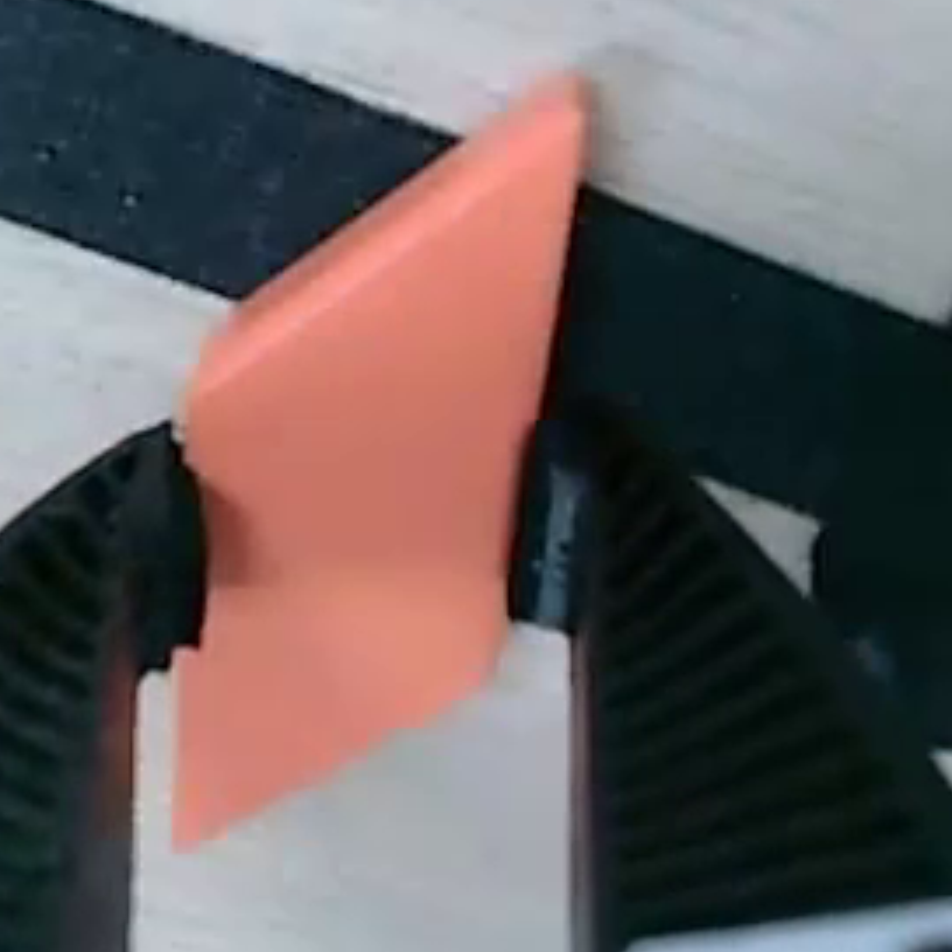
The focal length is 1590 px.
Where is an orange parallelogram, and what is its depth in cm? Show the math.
Pixel: (386, 390)
Edge pixels: (176, 425), (517, 485)
Size in the image = √((517 - 176)² + (485 - 425)²) = 346 px
Real size ≈ 2.6 cm
Distance = focal length · real size / size in the image = 1590 · 2.6 / 346 = 11.9 cm
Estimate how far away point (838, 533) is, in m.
0.12
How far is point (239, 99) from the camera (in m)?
0.11
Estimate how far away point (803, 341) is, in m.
0.12
